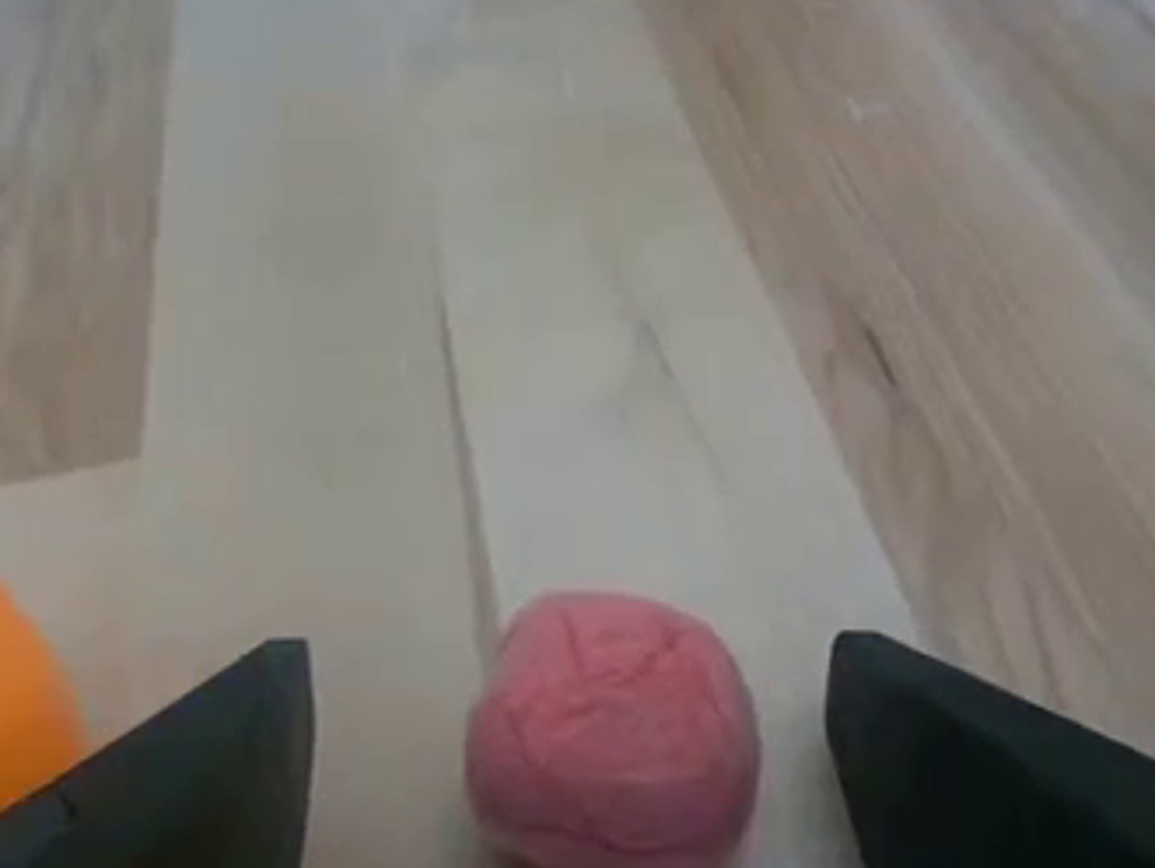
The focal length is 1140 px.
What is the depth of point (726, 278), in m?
0.16
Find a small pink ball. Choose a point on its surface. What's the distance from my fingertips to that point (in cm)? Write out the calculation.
Where the fingertips would meet: pixel (579, 679), depth ≈ 10.9 cm
Small pink ball: pixel (617, 736), depth ≈ 9.3 cm
Forward = object depth - fingertip depth = 9.3 - 10.9 = -1.6 cm
Right of the fingertips ≈ 0.2 cm
Down from the fingertips ≈ 0.2 cm
Total distance = √(forward² + right² + down²) = √((-1.6)² + 0.2² + 0.2²) = 1.6 cm
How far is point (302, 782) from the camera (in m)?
0.10
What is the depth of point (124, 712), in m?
0.12
